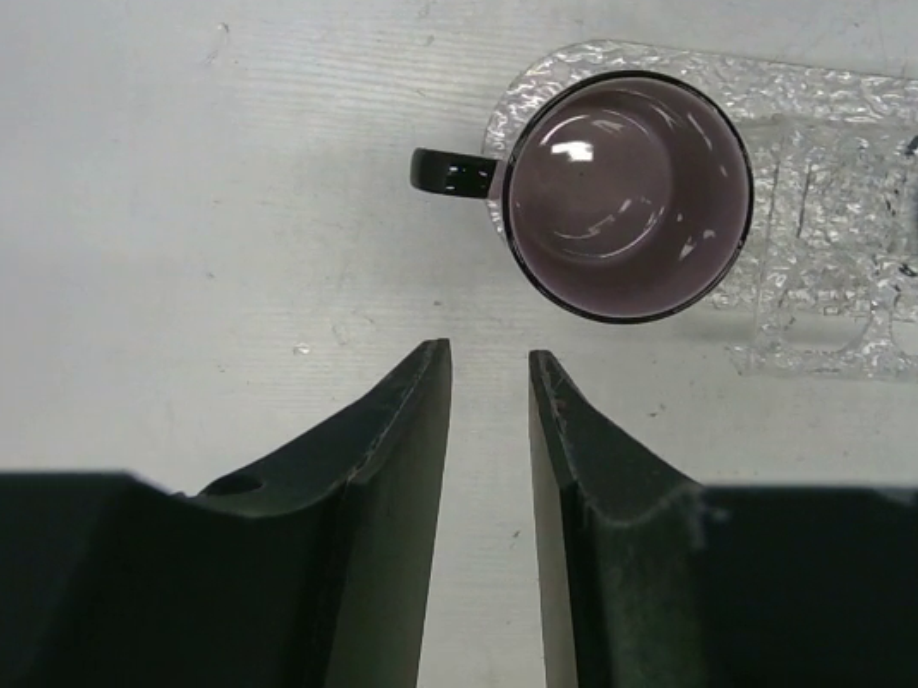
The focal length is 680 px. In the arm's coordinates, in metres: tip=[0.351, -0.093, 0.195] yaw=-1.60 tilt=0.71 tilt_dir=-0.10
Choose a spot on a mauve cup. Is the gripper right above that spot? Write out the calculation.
Mauve cup: at (622, 189)
Spot straight below the gripper: (482, 251)
Error right in the image: about 0.065 m
Error up in the image: about 0.031 m
Image right, in the arm's axes = (cos(yaw), sin(yaw)) = (cos(-1.60), sin(-1.60)) = (-0.029, -1.000)
Image up, in the arm's axes = (-sin(yaw), cos(yaw)) = (1.000, -0.029)
Move = error right * image right + error up * image up = 0.065 * (-0.029, -1.000) + 0.031 * (1.000, -0.029) = (0.029, -0.066) m
Goal = tip + move = (0.351, -0.093) + (0.029, -0.066) = (0.380, -0.159) m
Length of the move = sqrt(0.029^2 + (-0.066)^2) = 0.072 m
Lined up (within 0.02 m)? 0.072 >= 0.02, so no
